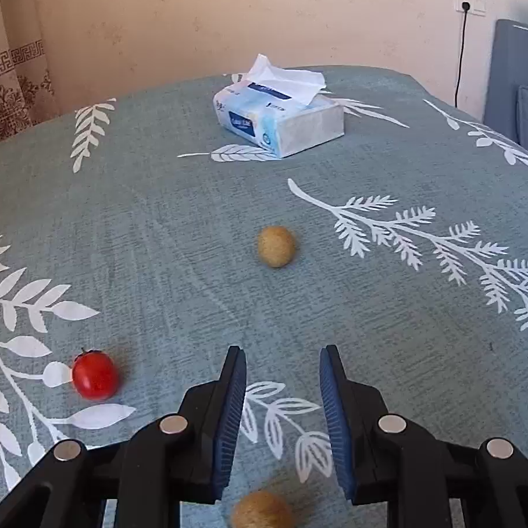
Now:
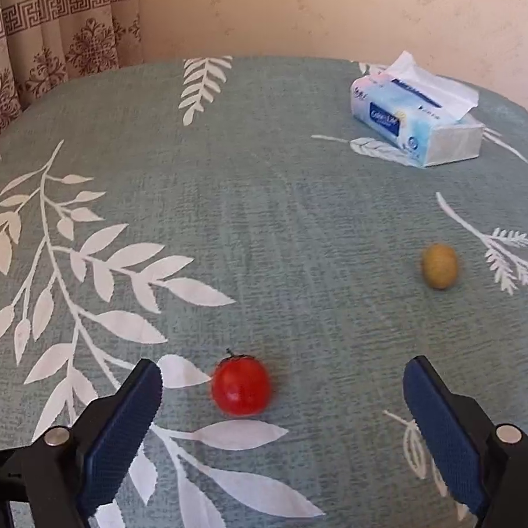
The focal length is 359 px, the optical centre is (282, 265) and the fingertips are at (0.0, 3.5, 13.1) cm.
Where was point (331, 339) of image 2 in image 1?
[171, 329]
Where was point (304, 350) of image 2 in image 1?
[149, 342]
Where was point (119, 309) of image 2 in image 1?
[20, 334]
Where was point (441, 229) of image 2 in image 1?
[289, 212]
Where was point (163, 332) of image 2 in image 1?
[48, 346]
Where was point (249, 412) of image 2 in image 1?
[101, 396]
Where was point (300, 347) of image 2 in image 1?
[146, 340]
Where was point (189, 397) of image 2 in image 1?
[64, 391]
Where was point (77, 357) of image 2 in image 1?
out of view
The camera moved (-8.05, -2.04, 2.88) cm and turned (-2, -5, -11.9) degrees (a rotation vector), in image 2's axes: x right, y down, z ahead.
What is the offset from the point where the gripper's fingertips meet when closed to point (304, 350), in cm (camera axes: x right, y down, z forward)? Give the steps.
Same point in image 1: (149, 342)
Lens distortion: too large to triangulate
Estimated depth ≈ 18.1 cm
Right of the camera = (x − centre x) × depth ÷ focal length = (304 − 282) × 18.1 ÷ 359 = 1.1 cm
Down from the camera = (y − centre y) × depth ÷ focal length = (350 − 265) × 18.1 ÷ 359 = 4.3 cm
From the fingertips = (right, down, depth) − fingertips = (1.1, 4.3, 18.1) − (0.0, 3.5, 13.1) = (1.1, 0.8, 5.0) cm
Between the fingers? no
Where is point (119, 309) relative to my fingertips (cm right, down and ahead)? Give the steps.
Same point in image 1: (20, 334)
Lens distortion: too large to triangulate
Estimated depth ≈ 18.9 cm
Right of the camera ≈ -9.3 cm
Down from the camera ≈ 2.5 cm
From the fingertips = (right, down, depth) − fingertips = (-9.3, 2.5, 18.9) − (0.0, 3.5, 13.1) = (-9.3, -1.0, 5.8) cm
Between the fingers? no
